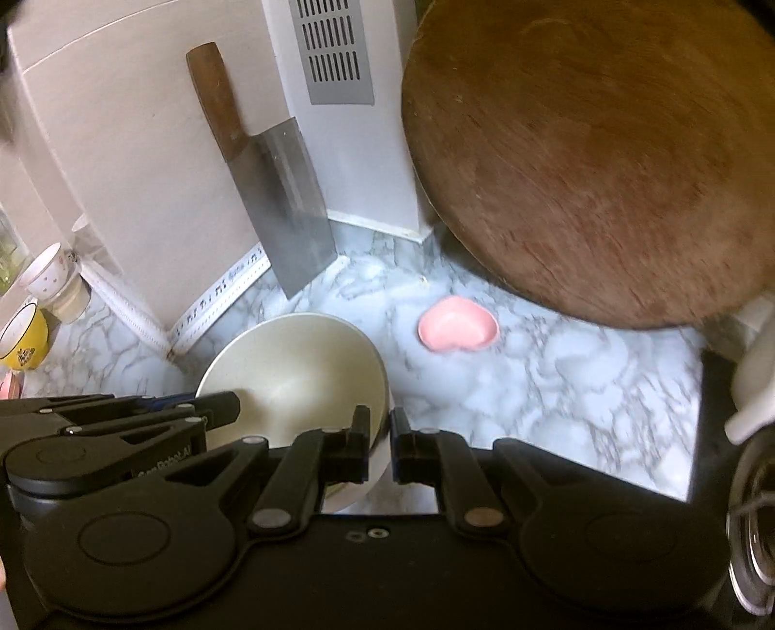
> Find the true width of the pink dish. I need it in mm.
Close to 78 millimeters.
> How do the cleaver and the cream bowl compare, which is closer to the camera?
The cream bowl is in front.
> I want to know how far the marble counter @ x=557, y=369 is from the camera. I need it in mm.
Its depth is about 319 millimeters.
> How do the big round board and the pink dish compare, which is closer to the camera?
It's the big round board.
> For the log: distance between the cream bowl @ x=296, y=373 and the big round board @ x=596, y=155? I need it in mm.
261 millimeters or so.
